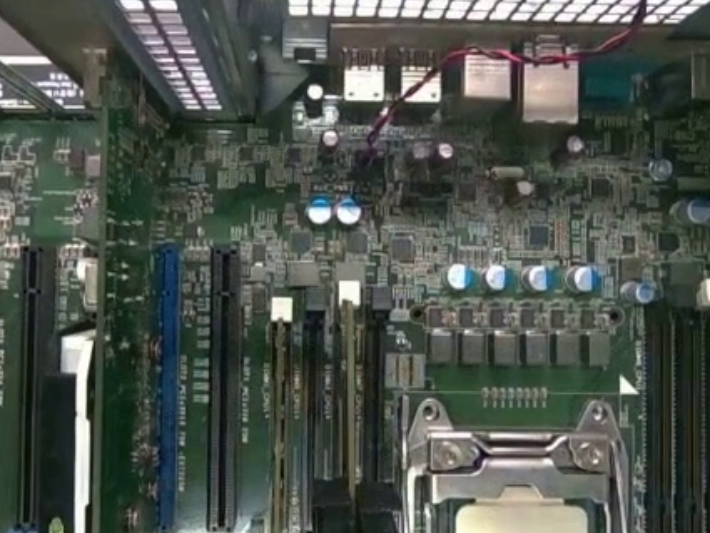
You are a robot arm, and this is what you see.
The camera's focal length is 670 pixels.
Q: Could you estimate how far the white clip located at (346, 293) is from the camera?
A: About 202 mm.
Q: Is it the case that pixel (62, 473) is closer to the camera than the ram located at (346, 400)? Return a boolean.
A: true
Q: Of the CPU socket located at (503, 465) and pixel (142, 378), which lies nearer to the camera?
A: Pretty sure it's pixel (142, 378).
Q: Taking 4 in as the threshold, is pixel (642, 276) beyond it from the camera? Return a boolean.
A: true
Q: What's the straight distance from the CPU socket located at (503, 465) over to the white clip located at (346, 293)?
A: Approximately 77 mm.
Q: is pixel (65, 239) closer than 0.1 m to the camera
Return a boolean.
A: false
